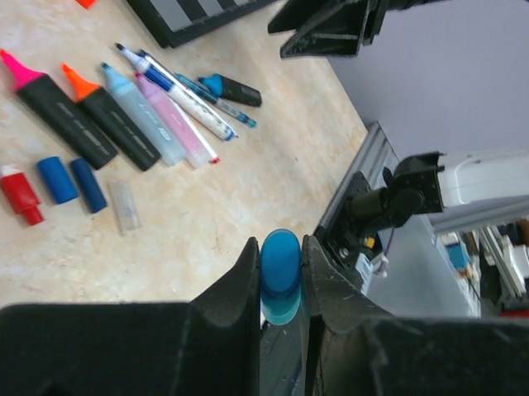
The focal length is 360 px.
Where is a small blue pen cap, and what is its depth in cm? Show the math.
Position in the image: (89, 187)
Edge pixels: (76, 159), (100, 209)
Size in the image = √((100 - 76)² + (209 - 159)²) = 55 px
Actual size ≈ 4.1 cm
Distance from the camera = focal length × actual size / size in the image = 360 × 4.1 / 55 = 26.8 cm
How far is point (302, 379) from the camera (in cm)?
36.9
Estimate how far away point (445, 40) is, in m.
0.658
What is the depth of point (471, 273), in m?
0.922
